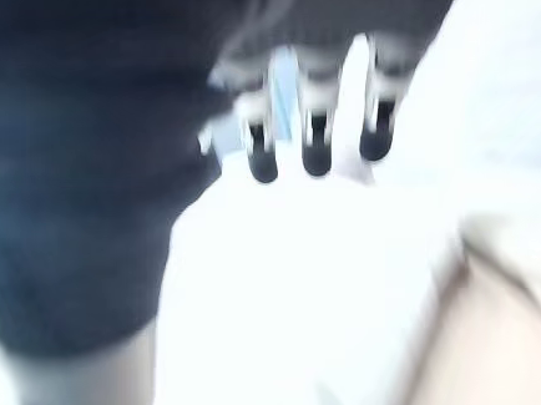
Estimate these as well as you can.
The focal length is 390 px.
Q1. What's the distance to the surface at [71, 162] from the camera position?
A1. The photo places the surface at [71, 162] at a depth of 6.0 cm.

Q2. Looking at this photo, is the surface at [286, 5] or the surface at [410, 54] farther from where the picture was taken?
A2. Depth comparison of the surface at [286, 5] and the surface at [410, 54]: the farther is the surface at [410, 54].

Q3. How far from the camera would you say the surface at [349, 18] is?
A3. The range from the camera to the surface at [349, 18] is 9.1 cm.

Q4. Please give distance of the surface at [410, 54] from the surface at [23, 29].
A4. The 3D distance between the surface at [410, 54] and the surface at [23, 29] comes to 10.3 cm.

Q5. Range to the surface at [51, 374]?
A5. In this image, the depth of the surface at [51, 374] is roughly 7.4 cm.

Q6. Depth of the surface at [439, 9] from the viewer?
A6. The depth of the surface at [439, 9] is 9.1 cm.

